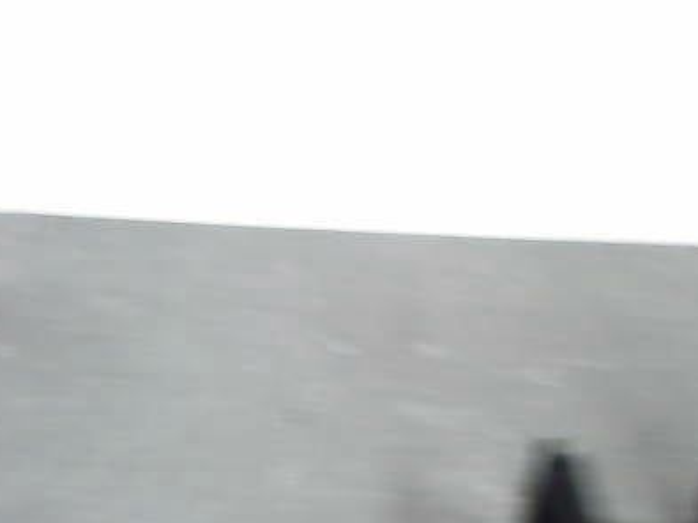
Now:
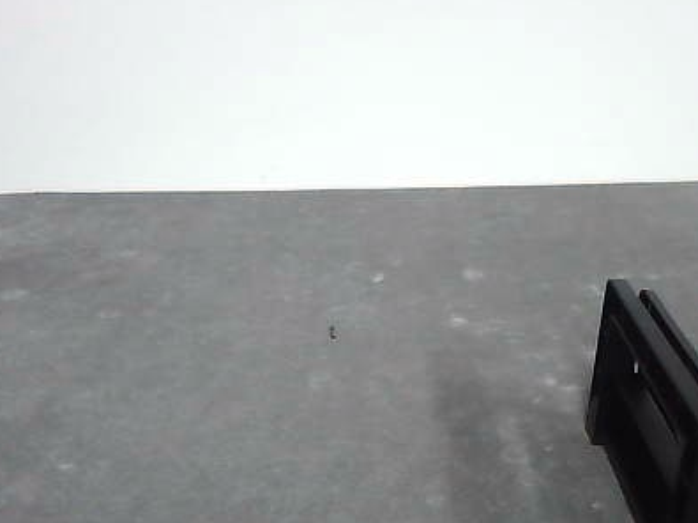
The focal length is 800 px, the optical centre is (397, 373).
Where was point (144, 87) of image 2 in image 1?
[127, 124]
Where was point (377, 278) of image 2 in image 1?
[343, 349]
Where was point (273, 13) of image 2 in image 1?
[258, 64]
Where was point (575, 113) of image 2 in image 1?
[542, 177]
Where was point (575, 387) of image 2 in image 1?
[518, 499]
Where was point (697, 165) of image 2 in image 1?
[652, 230]
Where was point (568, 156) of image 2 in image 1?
[533, 215]
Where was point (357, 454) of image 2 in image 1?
out of view
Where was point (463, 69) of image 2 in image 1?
[440, 130]
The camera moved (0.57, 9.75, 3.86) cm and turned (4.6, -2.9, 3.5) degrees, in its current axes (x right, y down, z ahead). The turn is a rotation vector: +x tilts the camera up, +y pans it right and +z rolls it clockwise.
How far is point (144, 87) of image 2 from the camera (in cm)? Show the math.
Same point in image 1: (127, 124)
Lens distortion: small
With the camera's turn undone = (127, 124) rotated by (-4.6, 2.9, -3.5) degrees = (164, 211)
Disparity in y = 211 - 87 = 124 px
Pixels from centre = 211 - 373 = -162 px
Depth = (focal length · move down - pixels from centre · move ahead) / disparity = (800 · 9.75 - (-162) · 3.86) / 124 = (7800 - (-625.32)) / 124 = 8425.32 / 124 = 67.9 cm
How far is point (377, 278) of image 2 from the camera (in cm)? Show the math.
Same point in image 1: (343, 349)
Lens distortion: small
With the camera's turn undone = (343, 349) rotated by (-4.6, 2.9, -3.5) degrees = (384, 415)
Disparity in y = 415 - 278 = 137 px
Pixels from centre = 415 - 373 = 42 px
Depth = (focal length · move down - pixels from centre · move ahead) / disparity = (800 · 9.75 - 42 · 3.86) / 137 = (7800 - 162.12) / 137 = 7637.88 / 137 = 55.8 cm
